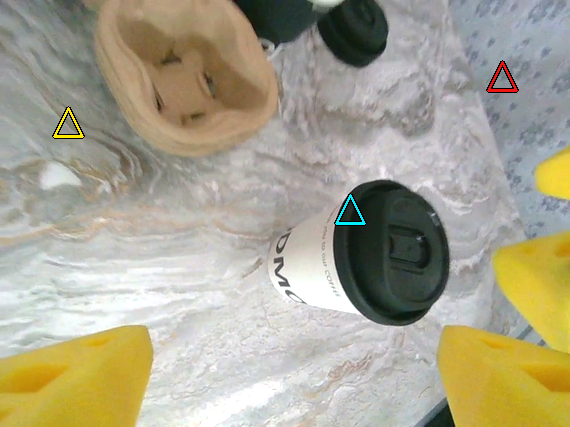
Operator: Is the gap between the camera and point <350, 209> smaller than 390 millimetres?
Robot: Yes.
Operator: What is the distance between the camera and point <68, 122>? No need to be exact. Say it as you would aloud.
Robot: Two hundred thirty millimetres.
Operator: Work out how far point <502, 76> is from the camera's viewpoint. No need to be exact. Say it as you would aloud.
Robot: Five hundred eighty-seven millimetres.
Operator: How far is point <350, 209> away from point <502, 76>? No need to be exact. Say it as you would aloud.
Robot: Five hundred fifty-nine millimetres.
